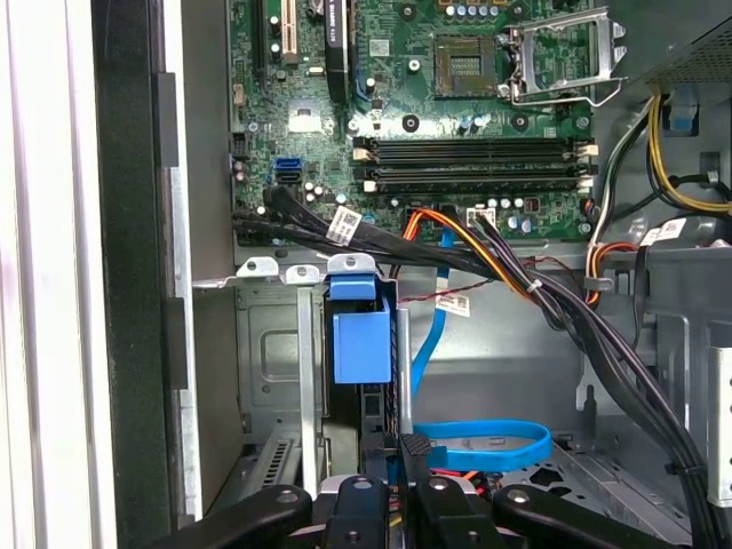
1. Do you think the spot at pixel x=676, y=355 or the spot at pixel x=72, y=77 is closer to the camera?
the spot at pixel x=676, y=355
2. Nearer to camera: the spot at pixel x=447, y=482, or the spot at pixel x=32, y=347?
the spot at pixel x=447, y=482
3. Is the spot at pixel x=573, y=480 nearer the camera than the spot at pixel x=686, y=326 is? (yes/no)
no
